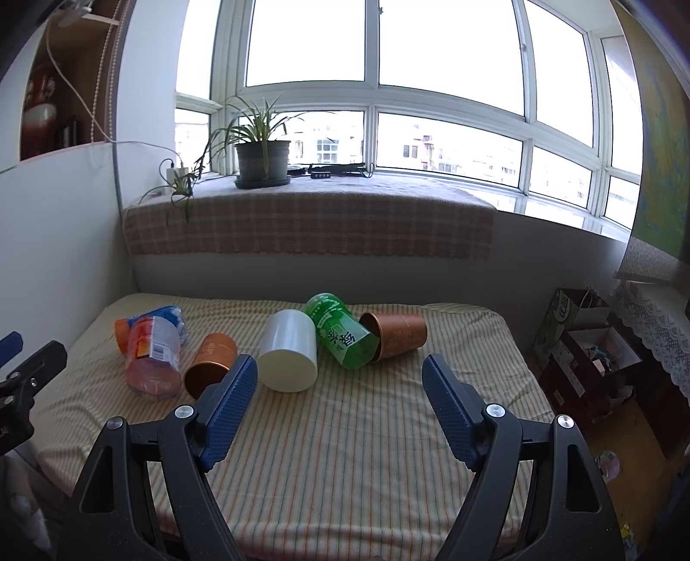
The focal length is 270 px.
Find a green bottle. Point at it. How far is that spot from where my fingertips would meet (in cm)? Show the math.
Where the fingertips would meet: pixel (342, 361), depth: about 12.9 cm
Green bottle: pixel (348, 339), depth: about 32.5 cm
Forward = object depth - fingertip depth = 32.5 - 12.9 = 19.6 cm
Right of the fingertips: about 1.0 cm
Down from the fingertips: about 2.8 cm
Straight-line distance = sqrt(forward^2 + right^2 + down^2) = sqrt(19.6^2 + 1.0^2 + 2.8^2) = 19.8 cm
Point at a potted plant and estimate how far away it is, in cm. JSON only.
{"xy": [262, 156], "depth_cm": 54.9}
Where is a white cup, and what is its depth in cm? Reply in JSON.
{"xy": [286, 361], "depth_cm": 28.5}
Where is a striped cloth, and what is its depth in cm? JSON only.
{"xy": [346, 468], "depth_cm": 22.2}
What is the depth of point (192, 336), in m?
0.39
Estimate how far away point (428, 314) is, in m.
0.45
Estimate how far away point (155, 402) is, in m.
0.26
